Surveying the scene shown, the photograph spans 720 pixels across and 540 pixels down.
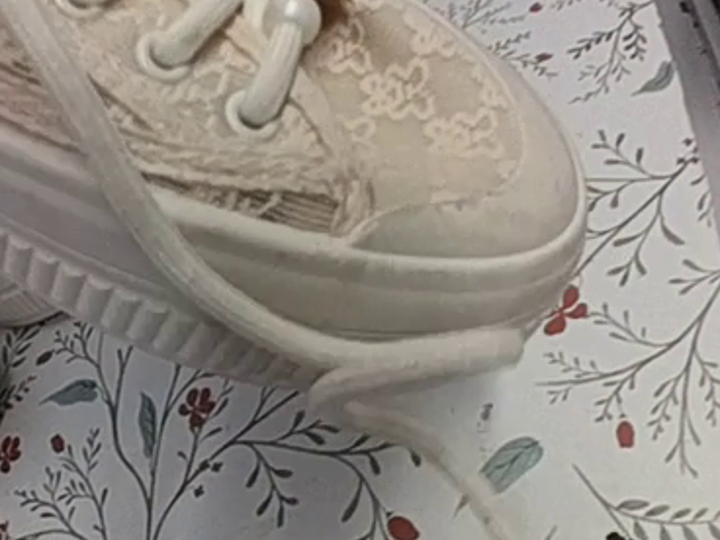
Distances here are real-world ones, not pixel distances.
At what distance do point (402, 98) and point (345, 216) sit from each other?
2.9cm

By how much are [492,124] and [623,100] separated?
0.537 ft

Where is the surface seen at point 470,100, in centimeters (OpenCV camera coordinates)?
(2.1, -3.2, 12.3)

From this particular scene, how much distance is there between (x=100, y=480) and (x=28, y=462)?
0.04 meters

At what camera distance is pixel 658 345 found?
0.629 feet

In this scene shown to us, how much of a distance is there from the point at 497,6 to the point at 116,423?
270 mm

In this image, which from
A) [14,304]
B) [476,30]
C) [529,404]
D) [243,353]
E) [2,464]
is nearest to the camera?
[243,353]

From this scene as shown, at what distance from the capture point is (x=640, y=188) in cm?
22.8

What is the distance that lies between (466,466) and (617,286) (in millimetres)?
77

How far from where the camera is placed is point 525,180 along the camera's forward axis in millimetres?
121

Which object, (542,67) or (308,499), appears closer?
(308,499)

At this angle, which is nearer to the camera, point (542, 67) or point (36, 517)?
point (36, 517)

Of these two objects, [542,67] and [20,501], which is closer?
[20,501]

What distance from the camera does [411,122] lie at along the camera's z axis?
11.5 cm

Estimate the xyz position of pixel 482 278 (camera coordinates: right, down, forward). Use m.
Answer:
(0.021, 0.002, 0.112)

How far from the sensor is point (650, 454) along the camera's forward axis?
6.80 inches

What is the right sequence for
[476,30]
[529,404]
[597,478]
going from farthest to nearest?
[476,30] → [529,404] → [597,478]

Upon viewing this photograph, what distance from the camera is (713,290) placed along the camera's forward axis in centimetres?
19.5

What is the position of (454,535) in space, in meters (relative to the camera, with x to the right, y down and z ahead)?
(0.027, 0.075, 0.179)

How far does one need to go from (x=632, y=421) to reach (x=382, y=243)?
118mm

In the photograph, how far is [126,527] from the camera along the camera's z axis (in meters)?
0.21

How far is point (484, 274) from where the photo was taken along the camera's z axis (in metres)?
0.11

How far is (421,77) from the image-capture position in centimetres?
12.1
